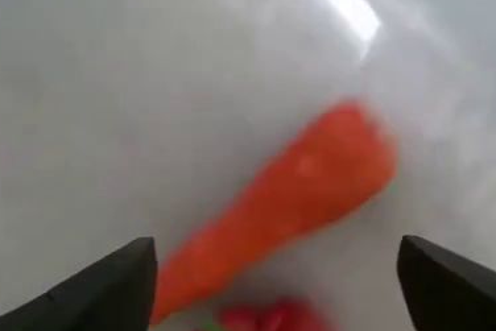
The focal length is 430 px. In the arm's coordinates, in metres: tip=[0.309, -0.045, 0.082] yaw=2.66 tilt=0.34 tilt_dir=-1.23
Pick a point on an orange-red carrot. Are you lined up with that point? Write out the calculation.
Orange-red carrot: at (331, 170)
Where the gripper would land: (302, 211)
Offset right in the picture ≈ 0.011 m
Offset up in the picture ≈ 0.017 m
Picture right, in the arm's axes = (cos(yaw), sin(yaw)) = (cos(2.66), sin(2.66)) = (-0.886, 0.463)
Picture up, in the arm's axes = (-sin(yaw), cos(yaw)) = (-0.463, -0.886)
Move = offset right × picture right + offset up × picture up = 0.011 × (-0.886, 0.463) + 0.017 × (-0.463, -0.886) = (-0.018, -0.010) m
Goal = tip + move = (0.309, -0.045) + (-0.018, -0.010) = (0.291, -0.055) m
Distance to move = √((-0.018)² + (-0.010)²) = 0.021 m
Lined up (within 0.02 m)? 0.021 ≥ 0.02, so no
